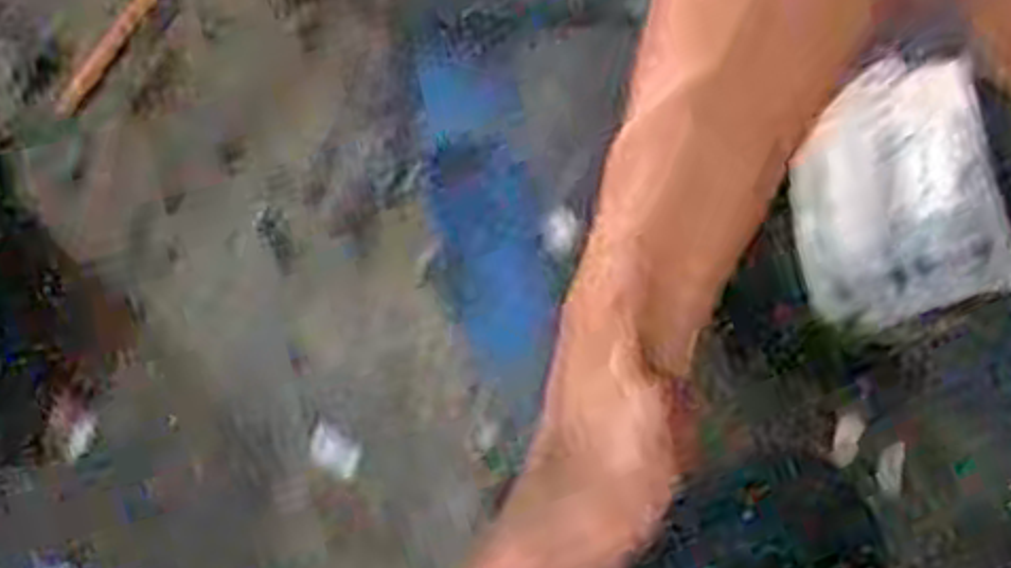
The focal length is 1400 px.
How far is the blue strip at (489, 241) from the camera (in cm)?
67.0
